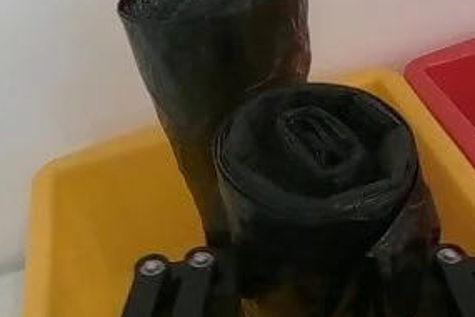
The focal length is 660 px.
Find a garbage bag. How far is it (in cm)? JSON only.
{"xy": [217, 37], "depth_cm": 19.8}
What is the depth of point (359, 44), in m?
0.352
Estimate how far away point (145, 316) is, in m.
0.143
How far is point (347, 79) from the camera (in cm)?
34.8
